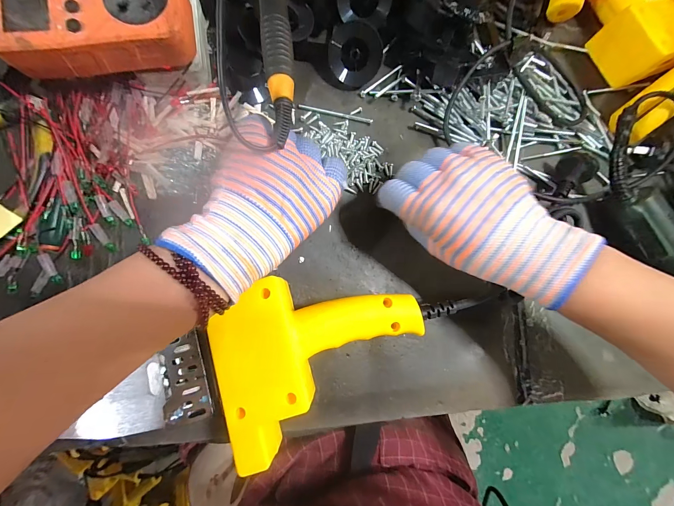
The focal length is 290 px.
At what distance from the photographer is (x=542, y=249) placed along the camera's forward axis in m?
0.183

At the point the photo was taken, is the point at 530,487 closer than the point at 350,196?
No

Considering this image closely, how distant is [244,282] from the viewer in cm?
18.3

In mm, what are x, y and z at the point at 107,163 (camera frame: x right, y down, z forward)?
(-191, -74, 240)

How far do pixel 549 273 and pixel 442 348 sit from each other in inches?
4.97

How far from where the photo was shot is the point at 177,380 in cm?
22.5

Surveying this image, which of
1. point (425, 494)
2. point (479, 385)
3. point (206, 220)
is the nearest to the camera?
point (206, 220)

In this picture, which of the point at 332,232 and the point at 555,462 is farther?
the point at 555,462

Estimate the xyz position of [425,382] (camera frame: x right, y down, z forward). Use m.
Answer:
(0.083, 0.121, 0.270)

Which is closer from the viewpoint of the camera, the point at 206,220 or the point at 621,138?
the point at 206,220

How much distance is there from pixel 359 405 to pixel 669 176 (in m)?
0.419

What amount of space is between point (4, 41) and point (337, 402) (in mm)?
359

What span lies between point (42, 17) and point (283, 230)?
0.216 metres

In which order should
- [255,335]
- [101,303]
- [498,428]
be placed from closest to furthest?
[101,303] < [255,335] < [498,428]

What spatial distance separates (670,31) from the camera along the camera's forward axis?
27.7 centimetres

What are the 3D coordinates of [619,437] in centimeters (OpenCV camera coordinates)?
(108.8, 71.0, 111.7)

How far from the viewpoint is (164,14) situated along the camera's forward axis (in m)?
0.200

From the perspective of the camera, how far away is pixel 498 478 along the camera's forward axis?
1.050 meters

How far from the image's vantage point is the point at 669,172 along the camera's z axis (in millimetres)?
322

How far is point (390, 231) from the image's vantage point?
10.83 inches

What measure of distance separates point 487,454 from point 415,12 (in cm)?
132.8

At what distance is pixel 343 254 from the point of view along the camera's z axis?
0.272 m

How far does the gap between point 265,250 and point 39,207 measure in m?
0.197
